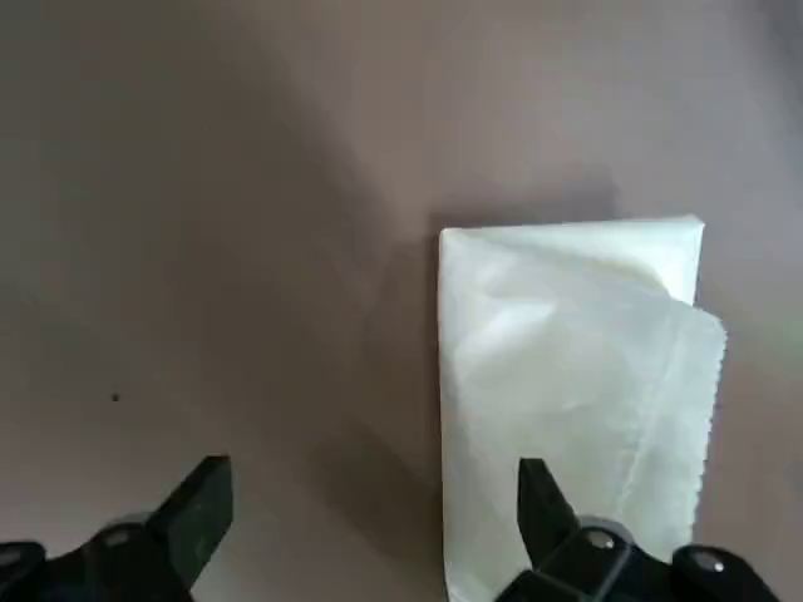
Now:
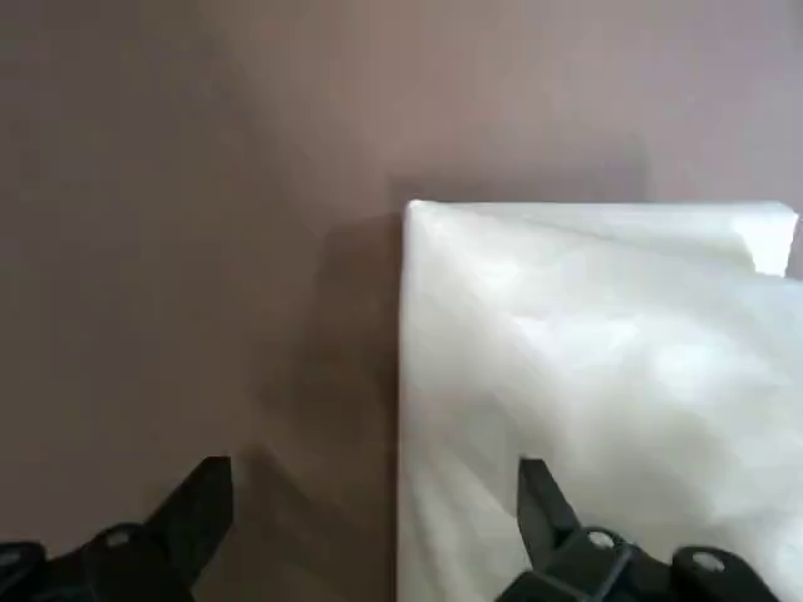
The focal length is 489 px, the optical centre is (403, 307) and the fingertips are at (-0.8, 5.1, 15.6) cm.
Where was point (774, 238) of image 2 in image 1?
[685, 248]
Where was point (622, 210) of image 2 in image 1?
[581, 228]
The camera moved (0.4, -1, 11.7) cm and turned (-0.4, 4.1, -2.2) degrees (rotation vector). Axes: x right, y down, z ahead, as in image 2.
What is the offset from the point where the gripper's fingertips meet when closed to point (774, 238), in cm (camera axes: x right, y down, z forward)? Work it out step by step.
In image 1: (685, 248)
Lens distortion: small
Corrected for the turn = (685, 248) rotated by (0.4, -4.1, 2.2) degrees = (642, 257)
Disparity in x = 642 − 774 = -132 px
Pixels from centre = 642 − 403 = 239 px
Depth = (focal length × move right − pixels from centre × move ahead) ÷ disparity = (489 × 0.4 − 239 × 11.7) ÷ (-132) = (195.6 − 2796.3) ÷ (-132) = -2600.7 ÷ (-132) = 19.7 cm
Right of the camera ≈ 15.2 cm
Down from the camera ≈ -2.8 cm
From the fingertips = (right, down, depth) − fingertips = (15.2, -2.8, 19.7) − (-0.8, 5.1, 15.6) = (16.0, -7.9, 4.1) cm
Between the fingers? no
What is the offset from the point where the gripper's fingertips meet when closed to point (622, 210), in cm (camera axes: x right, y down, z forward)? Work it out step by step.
In image 1: (581, 228)
Lens distortion: small
Corrected for the turn = (581, 228) rotated by (0.4, -4.1, 2.2) degrees = (545, 232)
Disparity in x = 545 − 622 = -77 px
Pixels from centre = 545 − 403 = 142 px
Depth = (focal length × move right − pixels from centre × move ahead) ÷ disparity = (489 × 0.4 − 142 × 11.7) ÷ (-77) = (195.6 − 1661.4) ÷ (-77) = -1465.8 ÷ (-77) = 19.0 cm
Right of the camera = (x − centre x) × depth ÷ focal length = (622 − 403) × 19.0 ÷ 489 = 8.5 cm
Down from the camera = (y − centre y) × depth ÷ focal length = (210 − 307) × 19.0 ÷ 489 = -3.8 cm
From the fingertips = (right, down, depth) − fingertips = (8.5, -3.8, 19.0) − (-0.8, 5.1, 15.6) = (9.3, -8.9, 3.4) cm
Between the fingers? no
